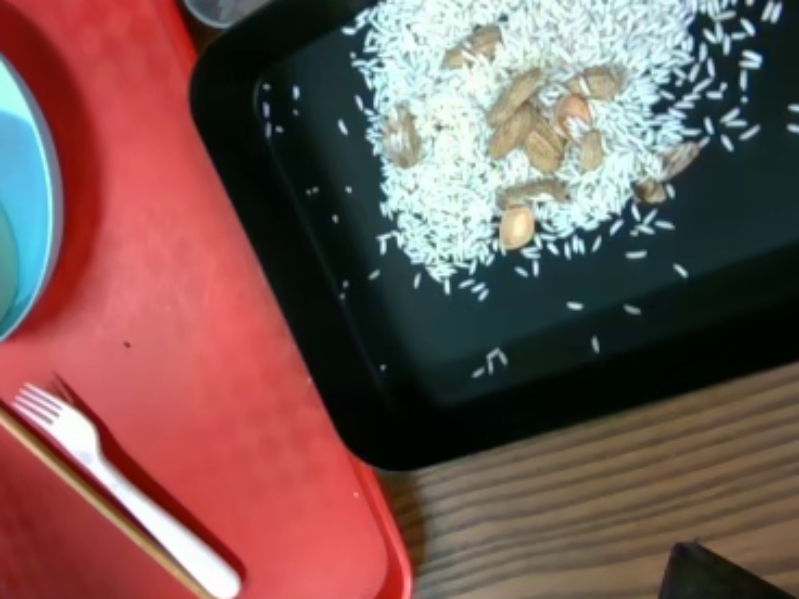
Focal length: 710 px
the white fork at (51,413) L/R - Left
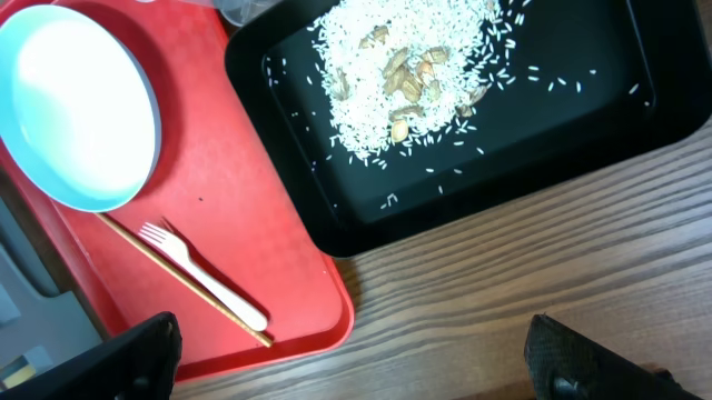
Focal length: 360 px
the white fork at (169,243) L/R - Left
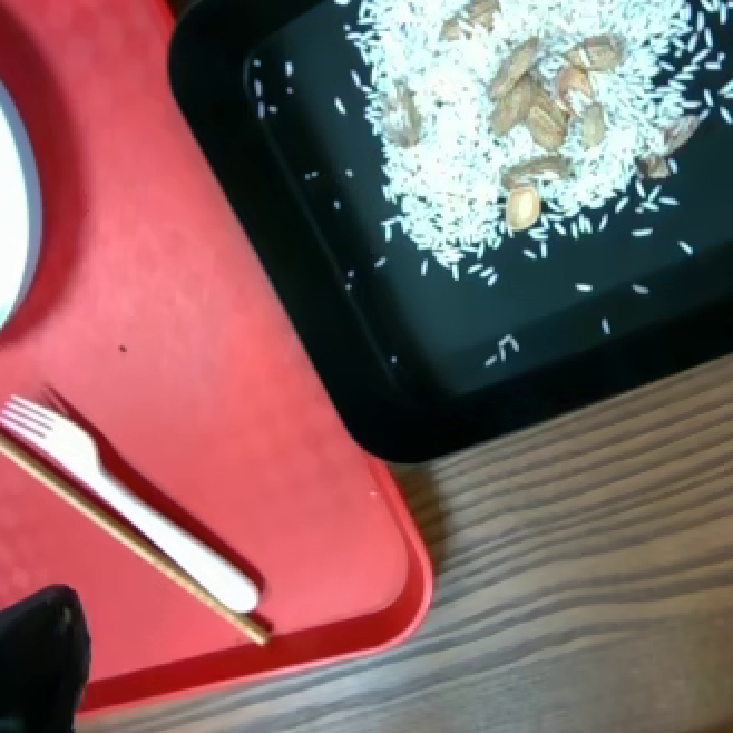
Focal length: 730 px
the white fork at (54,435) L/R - Left
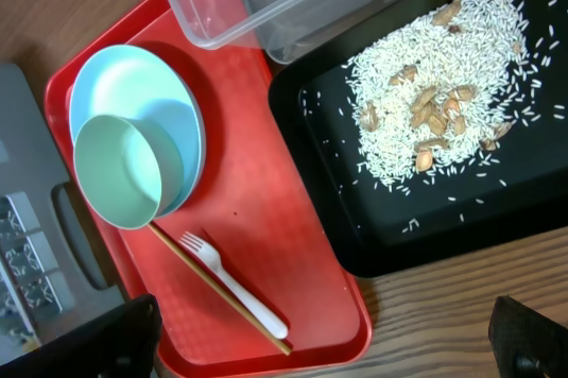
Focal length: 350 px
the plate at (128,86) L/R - Left
